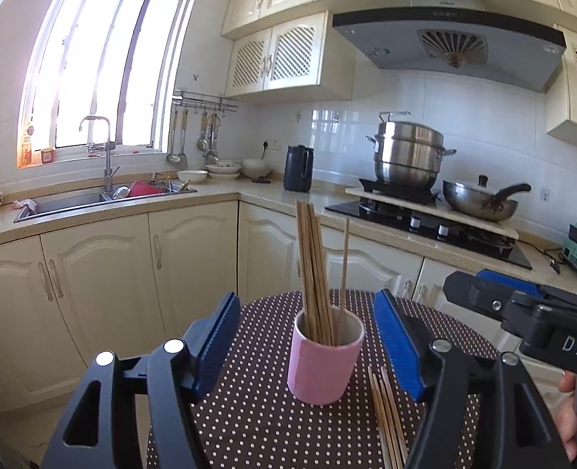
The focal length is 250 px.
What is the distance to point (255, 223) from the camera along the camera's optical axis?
104.9 centimetres

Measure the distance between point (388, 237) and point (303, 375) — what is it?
53.4 cm

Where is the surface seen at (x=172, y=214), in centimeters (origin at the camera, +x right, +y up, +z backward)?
(-42.3, 7.3, -85.6)

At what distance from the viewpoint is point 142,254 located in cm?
79.5

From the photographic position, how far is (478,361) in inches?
2.38

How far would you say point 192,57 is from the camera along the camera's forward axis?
3.795ft

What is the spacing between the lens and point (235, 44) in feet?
4.244

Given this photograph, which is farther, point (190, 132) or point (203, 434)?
point (190, 132)

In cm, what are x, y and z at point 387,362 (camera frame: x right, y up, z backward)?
(14.7, -19.5, -32.9)

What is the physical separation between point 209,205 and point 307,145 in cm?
78.6

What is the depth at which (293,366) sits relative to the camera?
262mm

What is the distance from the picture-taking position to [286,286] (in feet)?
3.298

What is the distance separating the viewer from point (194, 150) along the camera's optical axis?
1.396 m

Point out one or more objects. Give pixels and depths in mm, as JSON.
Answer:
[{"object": "dotted worktop", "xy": [263, 429], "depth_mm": 219}]

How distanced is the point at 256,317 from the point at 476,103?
123.5 centimetres

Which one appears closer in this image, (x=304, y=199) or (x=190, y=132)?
(x=304, y=199)

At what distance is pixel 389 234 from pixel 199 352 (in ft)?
2.249

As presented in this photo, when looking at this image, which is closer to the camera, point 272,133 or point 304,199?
point 304,199
